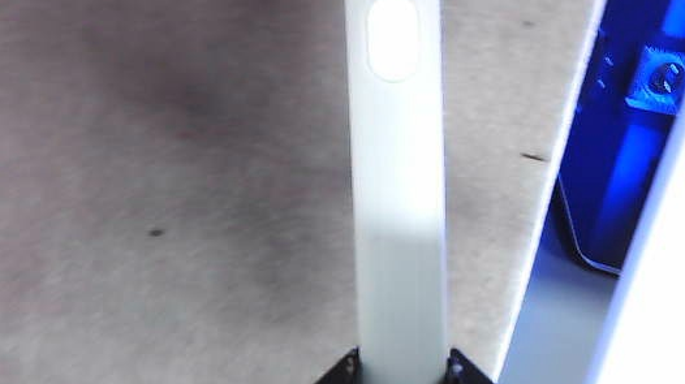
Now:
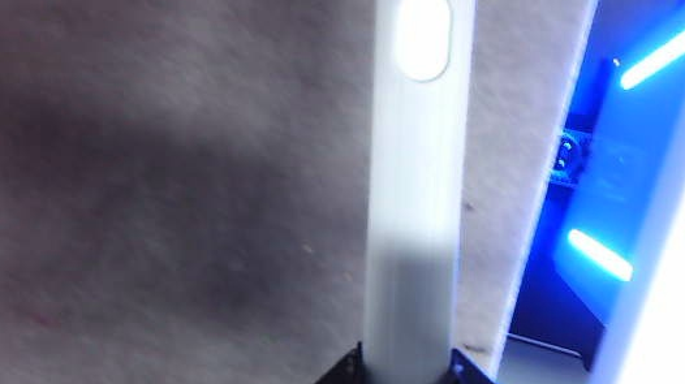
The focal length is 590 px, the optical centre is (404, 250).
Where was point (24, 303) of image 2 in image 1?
[159, 118]
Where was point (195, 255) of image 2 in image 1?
[289, 72]
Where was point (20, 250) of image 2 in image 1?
[155, 73]
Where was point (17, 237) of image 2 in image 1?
[153, 62]
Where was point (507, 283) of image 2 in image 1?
[560, 89]
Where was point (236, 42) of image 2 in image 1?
out of view
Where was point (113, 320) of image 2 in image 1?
[227, 131]
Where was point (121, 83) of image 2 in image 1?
out of view
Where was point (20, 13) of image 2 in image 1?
out of view
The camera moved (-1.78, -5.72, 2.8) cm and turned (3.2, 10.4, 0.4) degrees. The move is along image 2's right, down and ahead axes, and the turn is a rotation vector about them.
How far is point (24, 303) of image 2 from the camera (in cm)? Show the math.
Same point in image 1: (159, 118)
Lens distortion: small
With the camera's turn undone = (159, 118) rotated by (-3.2, -10.4, -0.4) degrees = (24, 143)
Parallax in y = 143 - 303 = -160 px
Pixels from centre = 143 - 250 = -107 px
Depth = (focal length · move down - pixels from centre · move ahead) / parallax = (590 · (-5.72) - (-107) · 2.8) / (-160) = (-3374.8 - (-299.6)) / (-160) = -3075.2 / (-160) = 19.2 cm
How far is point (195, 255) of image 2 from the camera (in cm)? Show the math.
Same point in image 1: (289, 72)
Lens distortion: small
With the camera's turn undone = (289, 72) rotated by (-3.2, -10.4, -0.4) degrees = (174, 100)
Parallax in y = 100 - 255 = -155 px
Pixels from centre = 100 - 250 = -150 px
Depth = (focal length · move down - pixels from centre · move ahead) / parallax = (590 · (-5.72) - (-150) · 2.8) / (-155) = (-3374.8 - (-420)) / (-155) = -2954.8 / (-155) = 19.1 cm
